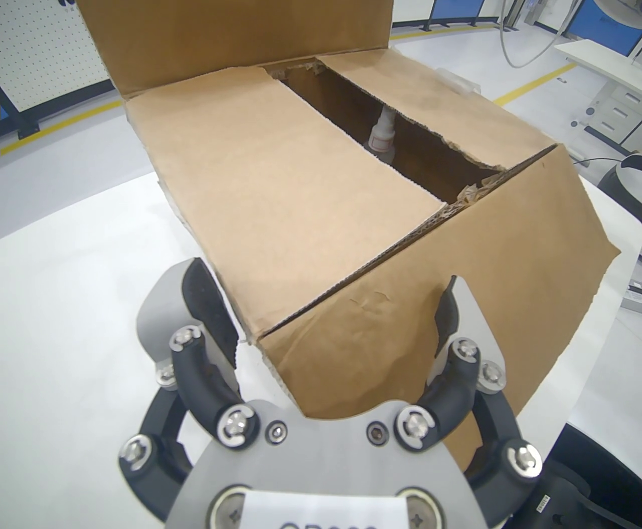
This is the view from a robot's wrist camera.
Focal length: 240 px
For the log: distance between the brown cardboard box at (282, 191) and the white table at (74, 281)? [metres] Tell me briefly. About 0.31 m apart.
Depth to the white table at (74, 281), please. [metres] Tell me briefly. It's about 0.27 m away.
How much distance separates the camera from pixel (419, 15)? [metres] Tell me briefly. 2.62 m, roughly.
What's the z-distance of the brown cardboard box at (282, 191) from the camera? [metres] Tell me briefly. 0.14 m or so.
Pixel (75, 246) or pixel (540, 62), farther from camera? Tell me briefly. Pixel (540, 62), by depth.
